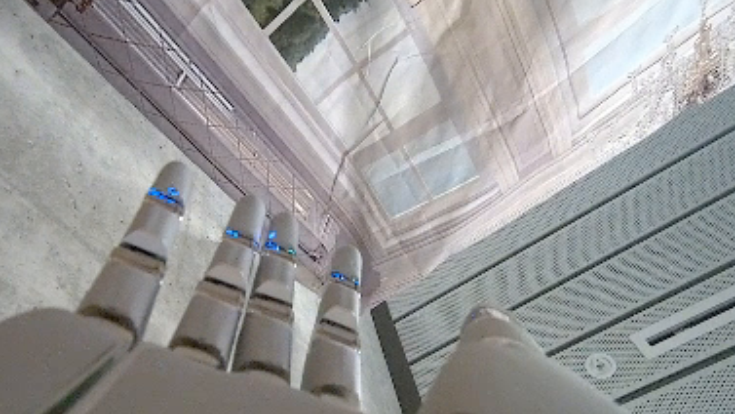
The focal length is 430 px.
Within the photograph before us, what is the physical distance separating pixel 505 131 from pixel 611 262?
0.973m

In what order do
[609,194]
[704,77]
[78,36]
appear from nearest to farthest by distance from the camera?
[78,36] → [704,77] → [609,194]

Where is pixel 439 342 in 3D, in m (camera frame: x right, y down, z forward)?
(0.253, 0.459, 1.559)

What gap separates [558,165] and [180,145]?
63.0 cm

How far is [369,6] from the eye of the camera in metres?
0.647

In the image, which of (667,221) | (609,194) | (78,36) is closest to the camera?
(78,36)

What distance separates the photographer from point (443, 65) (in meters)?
0.694

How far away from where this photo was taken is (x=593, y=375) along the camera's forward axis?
1295mm

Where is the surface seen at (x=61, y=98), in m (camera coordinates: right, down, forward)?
(-0.456, -0.147, 0.620)

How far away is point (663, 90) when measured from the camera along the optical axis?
789mm

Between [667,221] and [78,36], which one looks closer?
[78,36]

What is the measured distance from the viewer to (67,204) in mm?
515

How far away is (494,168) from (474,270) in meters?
0.978

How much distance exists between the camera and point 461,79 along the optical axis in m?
0.700

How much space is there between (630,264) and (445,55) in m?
1.109

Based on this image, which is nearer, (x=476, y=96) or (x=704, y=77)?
(x=476, y=96)

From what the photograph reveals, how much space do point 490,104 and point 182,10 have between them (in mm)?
458

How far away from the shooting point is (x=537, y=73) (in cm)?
69.3

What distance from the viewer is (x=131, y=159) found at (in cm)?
71.0

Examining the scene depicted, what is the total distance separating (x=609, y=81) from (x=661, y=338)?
889 millimetres

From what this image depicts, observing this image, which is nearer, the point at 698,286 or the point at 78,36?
the point at 78,36

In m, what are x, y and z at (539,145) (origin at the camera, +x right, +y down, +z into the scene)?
(0.272, -0.085, 0.766)

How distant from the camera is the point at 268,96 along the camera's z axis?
0.681 m
